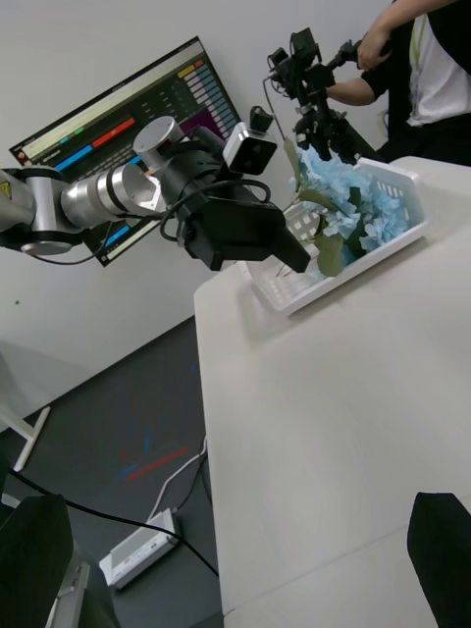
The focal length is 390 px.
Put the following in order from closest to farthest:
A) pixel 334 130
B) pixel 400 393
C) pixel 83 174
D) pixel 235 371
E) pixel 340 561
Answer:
1. pixel 340 561
2. pixel 400 393
3. pixel 235 371
4. pixel 334 130
5. pixel 83 174

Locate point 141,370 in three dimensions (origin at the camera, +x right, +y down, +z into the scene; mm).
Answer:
(-605, 375, 2630)

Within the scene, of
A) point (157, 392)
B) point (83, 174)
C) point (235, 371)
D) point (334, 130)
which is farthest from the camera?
point (157, 392)

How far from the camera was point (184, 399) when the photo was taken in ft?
6.880

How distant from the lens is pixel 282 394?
24.77 inches

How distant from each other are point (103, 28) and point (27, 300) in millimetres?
1652

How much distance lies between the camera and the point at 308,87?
1.039 m

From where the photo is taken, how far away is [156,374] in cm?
248.3

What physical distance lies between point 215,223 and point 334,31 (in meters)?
2.343

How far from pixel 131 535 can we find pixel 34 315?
1706mm

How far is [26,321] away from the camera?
2632 mm

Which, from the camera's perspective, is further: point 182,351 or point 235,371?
point 182,351

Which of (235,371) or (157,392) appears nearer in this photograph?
(235,371)

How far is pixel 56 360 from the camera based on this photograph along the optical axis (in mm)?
2834

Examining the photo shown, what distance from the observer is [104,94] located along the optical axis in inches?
70.88

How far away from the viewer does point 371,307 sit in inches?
26.32

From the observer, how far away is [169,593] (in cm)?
130.7

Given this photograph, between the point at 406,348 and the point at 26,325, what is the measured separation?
8.752 feet

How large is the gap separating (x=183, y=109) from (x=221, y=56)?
40.3 cm

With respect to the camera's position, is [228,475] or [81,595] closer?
[81,595]

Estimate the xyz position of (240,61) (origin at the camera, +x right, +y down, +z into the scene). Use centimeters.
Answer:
(5.7, -140.0, 210.4)

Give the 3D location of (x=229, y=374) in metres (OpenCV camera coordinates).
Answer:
(-0.003, 0.115, 0.756)

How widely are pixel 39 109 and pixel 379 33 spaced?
1.738 m
